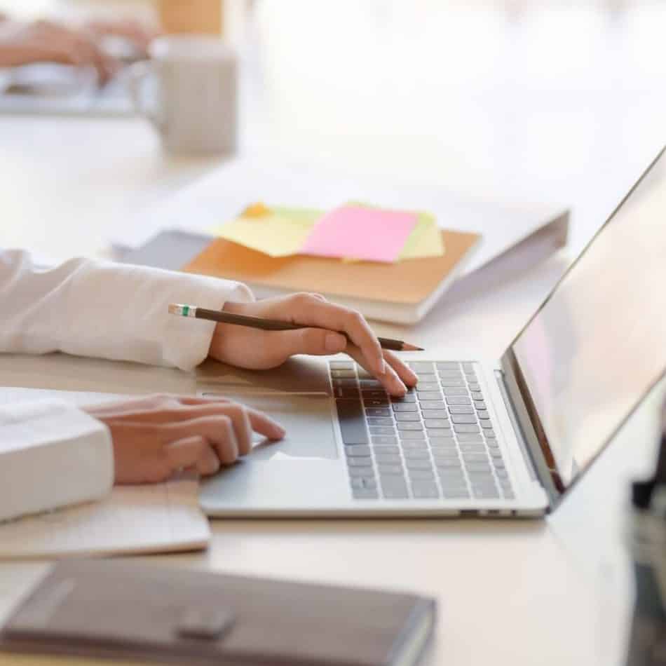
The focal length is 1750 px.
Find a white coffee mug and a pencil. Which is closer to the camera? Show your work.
White coffee mug: at (189, 92), depth: about 171.5 cm
Pencil: at (268, 324), depth: about 118.0 cm
Comparison: 118.0 < 171.5
Answer: pencil
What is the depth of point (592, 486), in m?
1.06
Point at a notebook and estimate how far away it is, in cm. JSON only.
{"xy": [341, 275], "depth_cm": 132.6}
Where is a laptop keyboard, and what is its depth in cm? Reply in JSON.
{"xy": [418, 435], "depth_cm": 109.2}
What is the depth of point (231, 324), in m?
1.21
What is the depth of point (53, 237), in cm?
147.0
